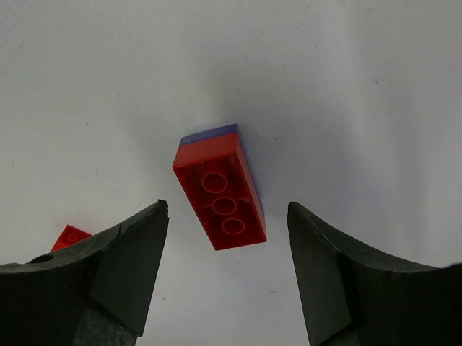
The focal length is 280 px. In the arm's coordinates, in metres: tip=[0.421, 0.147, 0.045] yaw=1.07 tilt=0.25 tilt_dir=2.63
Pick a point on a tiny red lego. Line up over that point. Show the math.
Tiny red lego: pixel (211, 169)
Going straight down, the gripper lands at: (226, 206)
Error right in the picture ≈ -0.006 m
Error up in the picture ≈ 0.026 m
Picture right, in the arm's axes = (cos(yaw), sin(yaw)) = (cos(1.07), sin(1.07)) = (0.480, 0.877)
Picture up, in the arm's axes = (-sin(yaw), cos(yaw)) = (-0.877, 0.480)
Move = error right × picture right + error up × picture up = -0.006 × (0.480, 0.877) + 0.026 × (-0.877, 0.480) = (-0.026, 0.007) m
Goal = tip + move = (0.421, 0.147) + (-0.026, 0.007) = (0.395, 0.154) m
Length of the move = √((-0.026)² + 0.007²) = 0.027 m
Lined up to begin with (within 0.02 m)? 0.027 ≥ 0.02, so no
